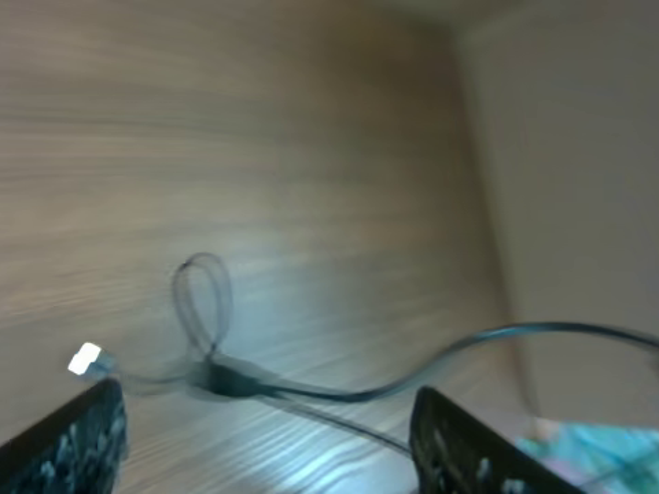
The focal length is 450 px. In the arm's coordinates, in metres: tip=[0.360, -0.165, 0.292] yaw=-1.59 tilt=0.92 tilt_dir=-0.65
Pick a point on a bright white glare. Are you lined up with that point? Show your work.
Bright white glare: pixel (85, 357)
Going straight down, the gripper lands at: (20, 366)
Offset right in the picture ≈ 0.048 m
Offset up in the picture ≈ 0.008 m
Picture right, in the arm's axes = (cos(yaw), sin(yaw)) = (cos(-1.59), sin(-1.59)) = (-0.019, -1.000)
Picture up, in the arm's axes = (-sin(yaw), cos(yaw)) = (1.000, -0.019)
Move = offset right × picture right + offset up × picture up = 0.048 × (-0.019, -1.000) + 0.008 × (1.000, -0.019) = (0.007, -0.048) m
New position = tip + move = (0.360, -0.165) + (0.007, -0.048) = (0.367, -0.213) m
Length of the move = √(0.007² + (-0.048)²) = 0.049 m
Lined up (within 0.02 m)? 0.049 ≥ 0.02, so no
